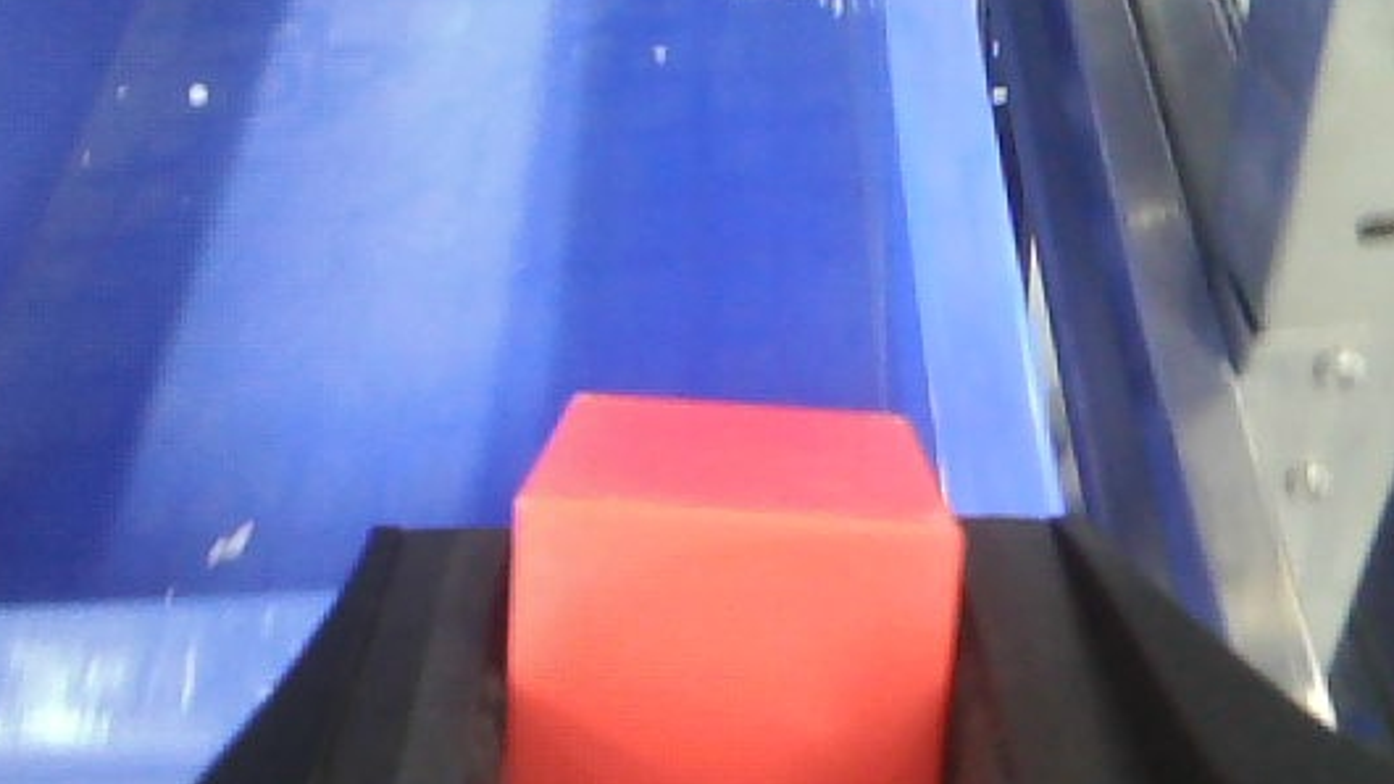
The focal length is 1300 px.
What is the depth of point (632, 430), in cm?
11.5
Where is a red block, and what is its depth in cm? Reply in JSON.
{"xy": [737, 577], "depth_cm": 9.3}
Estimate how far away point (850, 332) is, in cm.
41.3
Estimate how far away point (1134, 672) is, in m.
0.085
